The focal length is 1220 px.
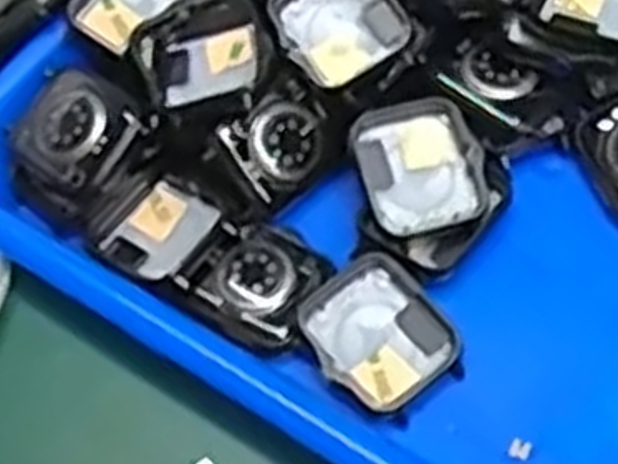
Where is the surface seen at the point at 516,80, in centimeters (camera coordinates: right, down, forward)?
(6.6, -4.8, 38.7)

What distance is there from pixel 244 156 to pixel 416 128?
56 millimetres

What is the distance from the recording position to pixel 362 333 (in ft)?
1.213

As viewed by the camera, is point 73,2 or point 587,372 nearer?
point 587,372

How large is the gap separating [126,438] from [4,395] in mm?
42

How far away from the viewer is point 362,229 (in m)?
0.386

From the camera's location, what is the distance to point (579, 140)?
1.289 ft

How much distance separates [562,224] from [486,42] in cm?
6.4

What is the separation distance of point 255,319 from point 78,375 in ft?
0.194

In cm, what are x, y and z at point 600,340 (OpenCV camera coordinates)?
(8.9, 3.3, 36.9)

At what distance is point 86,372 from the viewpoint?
385 mm

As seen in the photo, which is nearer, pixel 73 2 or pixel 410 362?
pixel 410 362

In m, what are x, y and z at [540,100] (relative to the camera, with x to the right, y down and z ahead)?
(0.074, -0.042, 0.386)

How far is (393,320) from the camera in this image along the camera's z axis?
37.2cm

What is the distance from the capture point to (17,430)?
37.6 cm

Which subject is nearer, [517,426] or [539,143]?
[517,426]

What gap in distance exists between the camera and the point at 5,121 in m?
0.405

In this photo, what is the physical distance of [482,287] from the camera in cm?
38.2

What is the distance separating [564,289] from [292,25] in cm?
12.1

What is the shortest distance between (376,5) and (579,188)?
88 mm

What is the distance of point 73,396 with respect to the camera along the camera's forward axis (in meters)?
0.380
